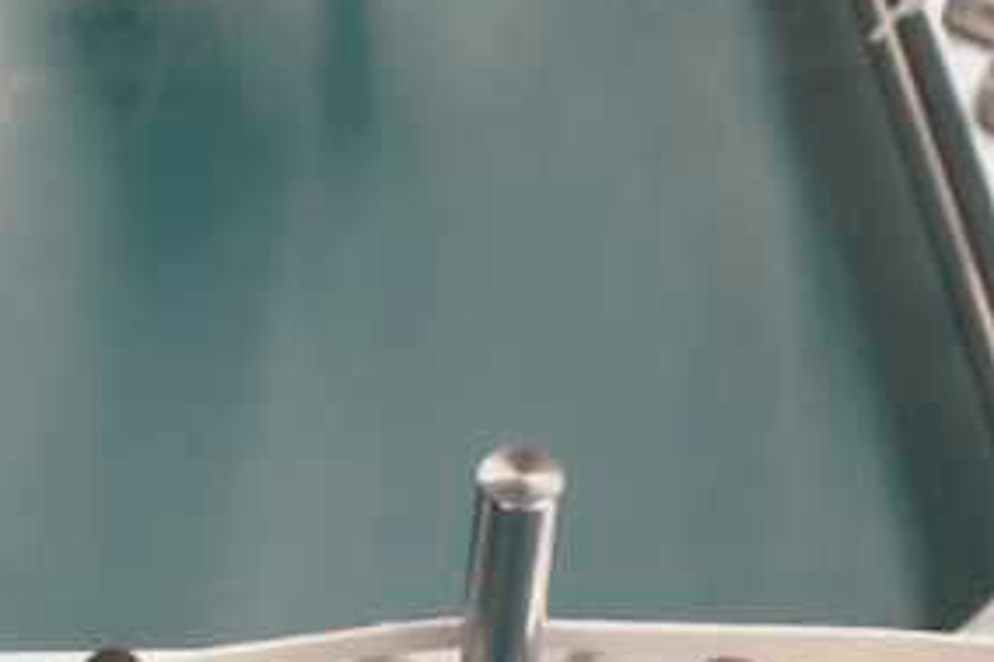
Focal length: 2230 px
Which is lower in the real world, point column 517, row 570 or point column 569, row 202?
Point column 569, row 202
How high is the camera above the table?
Roughly 29.9 cm
